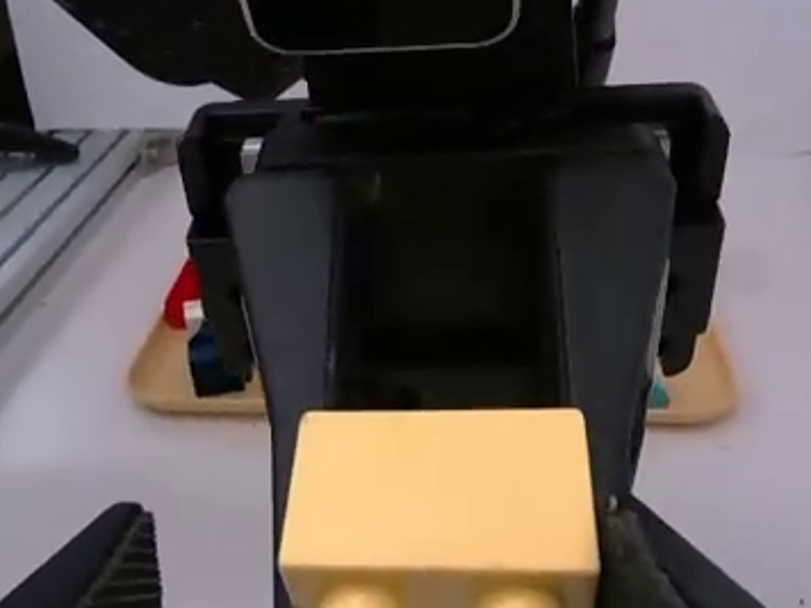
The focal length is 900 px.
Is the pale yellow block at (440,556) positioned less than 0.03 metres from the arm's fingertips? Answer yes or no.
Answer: yes
